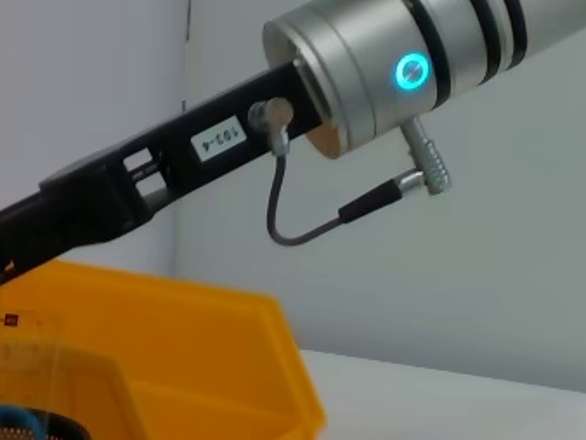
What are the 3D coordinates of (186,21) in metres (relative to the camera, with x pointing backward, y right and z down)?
(-0.935, -0.094, -0.176)

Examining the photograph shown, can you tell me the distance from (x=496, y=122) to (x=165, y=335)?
395 mm

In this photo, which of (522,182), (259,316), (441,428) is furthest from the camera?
(522,182)

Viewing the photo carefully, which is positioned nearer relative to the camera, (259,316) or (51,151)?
(259,316)

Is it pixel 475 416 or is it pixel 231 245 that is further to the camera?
pixel 231 245

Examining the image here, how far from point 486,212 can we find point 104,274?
0.385 meters

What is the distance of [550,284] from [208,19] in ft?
1.226

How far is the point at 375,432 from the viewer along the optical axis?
715 mm

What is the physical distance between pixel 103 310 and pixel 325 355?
328 mm

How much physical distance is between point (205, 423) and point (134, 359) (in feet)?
0.182

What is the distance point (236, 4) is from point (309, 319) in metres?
0.284

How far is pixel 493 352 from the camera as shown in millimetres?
881

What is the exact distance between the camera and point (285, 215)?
0.928m

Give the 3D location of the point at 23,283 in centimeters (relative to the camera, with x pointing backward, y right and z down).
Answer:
(-61.7, -15.4, 3.6)

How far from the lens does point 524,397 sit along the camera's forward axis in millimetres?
807

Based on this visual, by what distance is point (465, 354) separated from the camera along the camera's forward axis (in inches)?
34.96

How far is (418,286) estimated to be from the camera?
2.936ft

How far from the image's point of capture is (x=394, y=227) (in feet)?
2.942

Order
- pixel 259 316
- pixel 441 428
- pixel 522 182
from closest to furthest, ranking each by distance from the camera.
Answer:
pixel 259 316 < pixel 441 428 < pixel 522 182

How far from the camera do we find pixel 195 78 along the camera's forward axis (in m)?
0.941

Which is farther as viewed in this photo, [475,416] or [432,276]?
[432,276]

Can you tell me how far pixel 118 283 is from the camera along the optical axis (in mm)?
589

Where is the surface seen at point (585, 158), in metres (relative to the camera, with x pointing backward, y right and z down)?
(-0.843, 0.236, -0.050)
